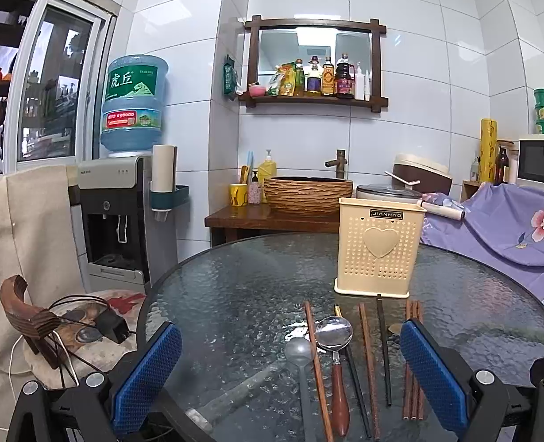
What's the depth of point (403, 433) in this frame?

~6 inches

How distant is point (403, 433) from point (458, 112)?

~64 inches

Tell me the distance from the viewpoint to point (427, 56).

~45 inches

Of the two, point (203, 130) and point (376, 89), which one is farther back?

point (376, 89)

